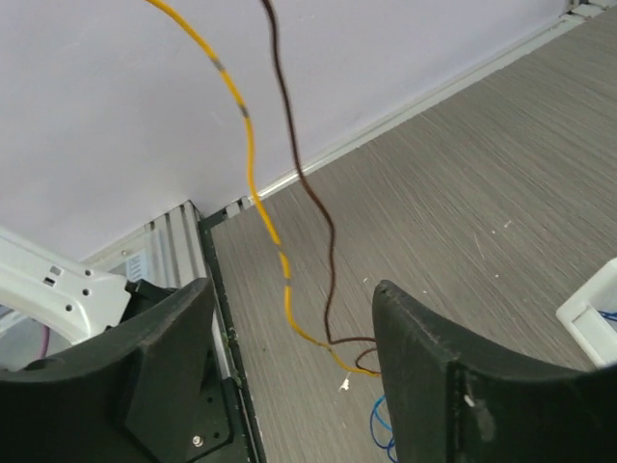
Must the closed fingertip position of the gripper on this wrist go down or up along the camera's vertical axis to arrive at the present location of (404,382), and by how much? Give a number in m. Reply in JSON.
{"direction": "down", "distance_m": 0.018}

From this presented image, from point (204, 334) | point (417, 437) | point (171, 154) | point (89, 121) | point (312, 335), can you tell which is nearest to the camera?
point (417, 437)

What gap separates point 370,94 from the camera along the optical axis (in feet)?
2.292

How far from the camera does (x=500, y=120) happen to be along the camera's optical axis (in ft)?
1.842

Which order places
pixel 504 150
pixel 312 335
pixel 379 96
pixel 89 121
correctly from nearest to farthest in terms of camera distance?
pixel 312 335 < pixel 504 150 < pixel 89 121 < pixel 379 96

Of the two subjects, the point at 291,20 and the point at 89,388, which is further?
the point at 291,20

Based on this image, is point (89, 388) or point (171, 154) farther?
point (171, 154)

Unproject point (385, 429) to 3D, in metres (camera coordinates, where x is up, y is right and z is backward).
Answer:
(-0.180, 0.070, -0.377)

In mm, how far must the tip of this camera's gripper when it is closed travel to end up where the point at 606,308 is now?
323

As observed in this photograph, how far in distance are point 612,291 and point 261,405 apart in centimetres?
33.6

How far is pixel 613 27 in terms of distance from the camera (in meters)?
0.590

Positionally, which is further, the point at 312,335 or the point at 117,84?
the point at 117,84

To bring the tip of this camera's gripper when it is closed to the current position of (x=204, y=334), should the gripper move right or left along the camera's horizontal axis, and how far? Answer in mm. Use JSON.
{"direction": "left", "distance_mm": 27}

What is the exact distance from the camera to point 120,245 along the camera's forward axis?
70.7 cm

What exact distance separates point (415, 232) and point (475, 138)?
0.168m

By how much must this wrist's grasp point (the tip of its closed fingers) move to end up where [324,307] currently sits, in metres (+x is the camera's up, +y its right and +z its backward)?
(-0.068, 0.025, -0.333)

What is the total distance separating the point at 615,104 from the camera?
507mm

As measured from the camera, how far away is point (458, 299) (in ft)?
1.406

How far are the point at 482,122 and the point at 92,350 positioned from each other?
0.588m

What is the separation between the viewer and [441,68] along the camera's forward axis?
2.336ft

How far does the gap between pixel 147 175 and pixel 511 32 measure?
2.131 ft

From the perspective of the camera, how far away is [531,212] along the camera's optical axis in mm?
460

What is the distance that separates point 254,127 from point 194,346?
583 mm

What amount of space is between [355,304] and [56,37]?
0.479 m

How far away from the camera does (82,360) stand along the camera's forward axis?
0.074m

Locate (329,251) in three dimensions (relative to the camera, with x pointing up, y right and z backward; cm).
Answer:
(-2.5, 2.6, -53.1)

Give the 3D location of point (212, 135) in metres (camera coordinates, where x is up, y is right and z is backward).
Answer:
(0.150, -0.150, -0.651)
